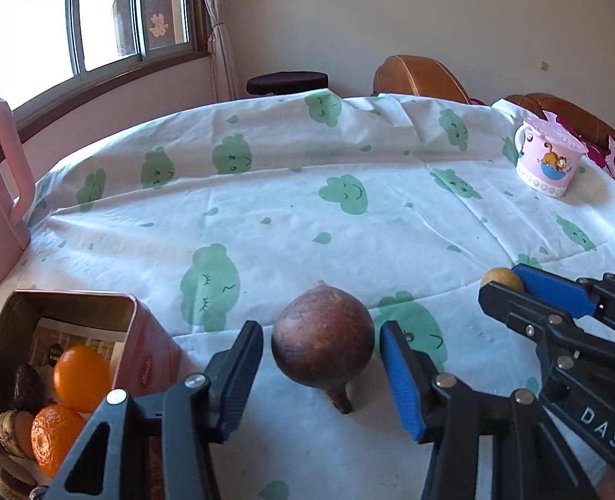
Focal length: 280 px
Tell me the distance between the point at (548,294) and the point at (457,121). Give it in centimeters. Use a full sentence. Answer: The Euclidean distance from the point at (548,294) to the point at (457,121) measures 29.2 cm.
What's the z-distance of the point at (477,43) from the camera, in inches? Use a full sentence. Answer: In camera coordinates, the point at (477,43) has a depth of 59.1 in.
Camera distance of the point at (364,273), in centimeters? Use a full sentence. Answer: In this image, the depth of the point at (364,273) is roughly 18.1 cm.
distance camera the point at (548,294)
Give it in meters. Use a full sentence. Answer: Looking through the camera, the point at (548,294) is about 0.108 m away.
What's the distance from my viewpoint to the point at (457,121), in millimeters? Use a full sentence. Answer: The camera sees the point at (457,121) at a depth of 308 mm.
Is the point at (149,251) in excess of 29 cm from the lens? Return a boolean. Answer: false
